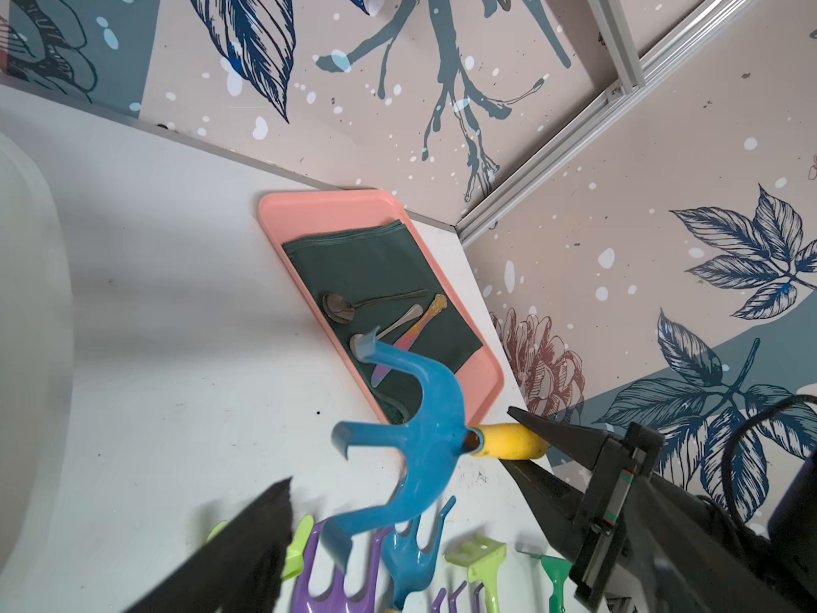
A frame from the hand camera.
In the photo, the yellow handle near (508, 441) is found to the right of the gripper.
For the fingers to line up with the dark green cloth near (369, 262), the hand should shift 13.0 centimetres to the left.
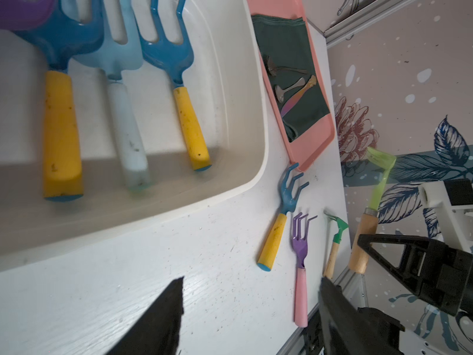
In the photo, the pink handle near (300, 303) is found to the right of the gripper.
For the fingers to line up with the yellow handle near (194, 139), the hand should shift 7.2 centimetres to the left.
